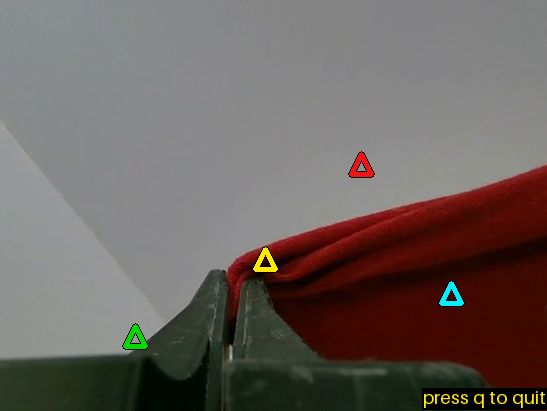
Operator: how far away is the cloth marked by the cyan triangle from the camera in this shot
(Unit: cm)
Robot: 14.8 cm.
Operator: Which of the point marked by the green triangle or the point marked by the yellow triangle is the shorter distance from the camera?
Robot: The point marked by the yellow triangle.
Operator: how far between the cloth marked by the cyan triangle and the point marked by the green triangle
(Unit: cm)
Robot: 61.6 cm.
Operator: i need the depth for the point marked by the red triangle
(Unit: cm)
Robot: 69.0 cm.
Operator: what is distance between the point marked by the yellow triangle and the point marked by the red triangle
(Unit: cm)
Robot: 58.3 cm.
